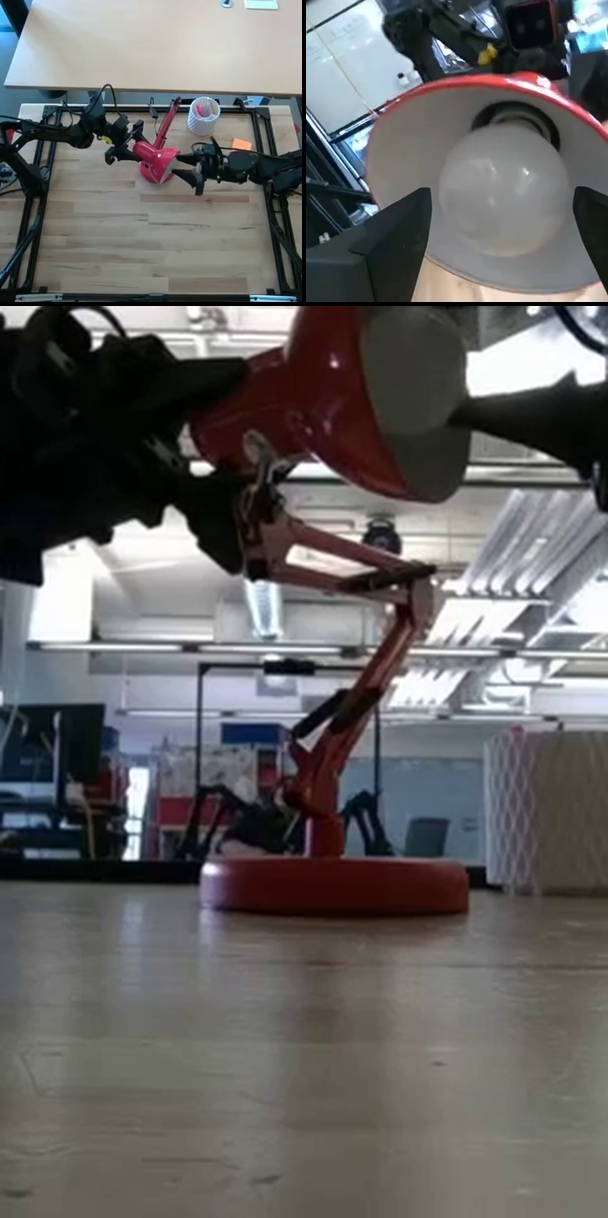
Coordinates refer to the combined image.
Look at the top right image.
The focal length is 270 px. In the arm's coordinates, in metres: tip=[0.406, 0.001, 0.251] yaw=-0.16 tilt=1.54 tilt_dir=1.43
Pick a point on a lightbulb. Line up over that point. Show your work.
Lightbulb: at (500, 194)
Where the gripper would land: (503, 197)
Error right in the image ≈ -0.001 m
Error up in the image ≈ -0.002 m
Image right, in the arm's axes = (cos(yaw), sin(yaw)) = (cos(-0.16), sin(-0.16)) = (0.987, -0.159)
Image up, in the arm's axes = (-sin(yaw), cos(yaw)) = (0.159, 0.987)
Move = error right · image right + error up · image up = -0.001 · (0.987, -0.159) + (-0.002) · (0.159, 0.987) = (-0.001, -0.002) m
New position = tip + move = (0.406, 0.001) + (-0.001, -0.002) = (0.405, -0.001) m
Length of the move = √((-0.001)² + (-0.002)²) = 0.002 m
Already lined up (within 0.02 m)? 0.002 < 0.02, so yes
